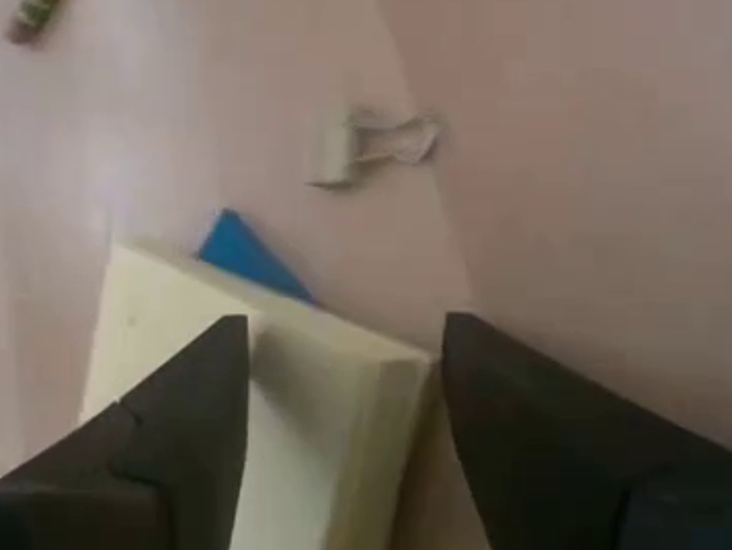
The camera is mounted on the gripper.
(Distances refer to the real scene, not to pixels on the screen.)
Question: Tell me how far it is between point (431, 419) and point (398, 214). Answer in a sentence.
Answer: In the real scene, point (431, 419) and point (398, 214) are separated by 3.6 centimeters, point to point.

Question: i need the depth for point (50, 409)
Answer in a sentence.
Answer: The distance from the camera to point (50, 409) is 17.4 centimeters.

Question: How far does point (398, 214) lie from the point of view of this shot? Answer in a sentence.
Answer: The range from the camera to point (398, 214) is 12.1 centimeters.

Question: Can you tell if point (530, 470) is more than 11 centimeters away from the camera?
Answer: nope

